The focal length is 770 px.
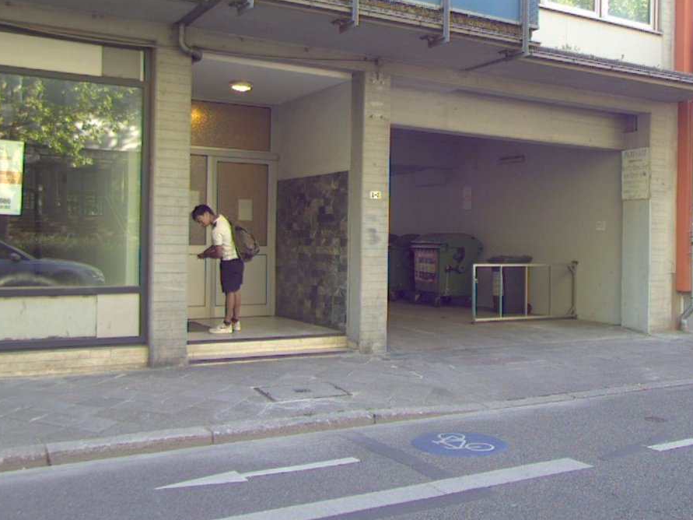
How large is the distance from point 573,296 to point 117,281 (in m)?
8.40

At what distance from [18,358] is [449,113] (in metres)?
6.32

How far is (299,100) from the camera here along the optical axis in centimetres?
1078

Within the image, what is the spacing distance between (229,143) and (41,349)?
14.6 feet

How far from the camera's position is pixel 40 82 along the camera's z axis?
8.26 meters

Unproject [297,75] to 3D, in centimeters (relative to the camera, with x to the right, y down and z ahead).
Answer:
(-62, -226, 972)

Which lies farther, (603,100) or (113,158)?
(603,100)

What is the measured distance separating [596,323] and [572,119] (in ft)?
10.2

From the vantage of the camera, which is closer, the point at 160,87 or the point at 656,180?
the point at 160,87

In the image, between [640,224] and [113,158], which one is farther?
[640,224]

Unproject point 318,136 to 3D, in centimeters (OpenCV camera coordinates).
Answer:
(-38, -159, 1019)

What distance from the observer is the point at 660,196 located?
12.2 meters

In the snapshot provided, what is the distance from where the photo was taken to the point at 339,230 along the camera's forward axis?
9.78 metres

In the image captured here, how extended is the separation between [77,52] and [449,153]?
9945 millimetres

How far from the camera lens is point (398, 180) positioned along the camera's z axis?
18.4 meters

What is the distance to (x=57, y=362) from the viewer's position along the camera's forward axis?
308 inches

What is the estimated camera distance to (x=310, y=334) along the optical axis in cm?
951

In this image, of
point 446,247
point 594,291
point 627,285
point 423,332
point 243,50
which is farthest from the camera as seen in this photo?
point 446,247

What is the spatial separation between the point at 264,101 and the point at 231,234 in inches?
113

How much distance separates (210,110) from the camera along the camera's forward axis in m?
11.1

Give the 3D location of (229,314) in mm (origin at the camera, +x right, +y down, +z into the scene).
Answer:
(-1482, 647, 9703)

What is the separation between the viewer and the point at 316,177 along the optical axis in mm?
10195

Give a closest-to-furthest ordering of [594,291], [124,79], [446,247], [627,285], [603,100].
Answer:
[124,79] < [603,100] < [627,285] < [594,291] < [446,247]
